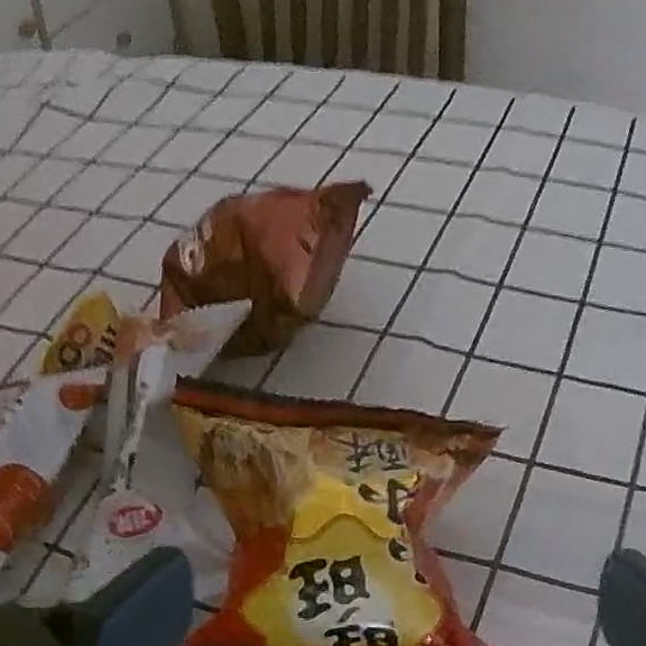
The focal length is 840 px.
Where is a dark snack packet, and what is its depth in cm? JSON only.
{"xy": [270, 248], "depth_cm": 30.1}
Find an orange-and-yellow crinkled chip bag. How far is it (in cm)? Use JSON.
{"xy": [339, 592], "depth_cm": 20.6}
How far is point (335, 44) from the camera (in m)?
1.139
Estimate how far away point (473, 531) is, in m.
0.279
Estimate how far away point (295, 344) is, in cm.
34.7
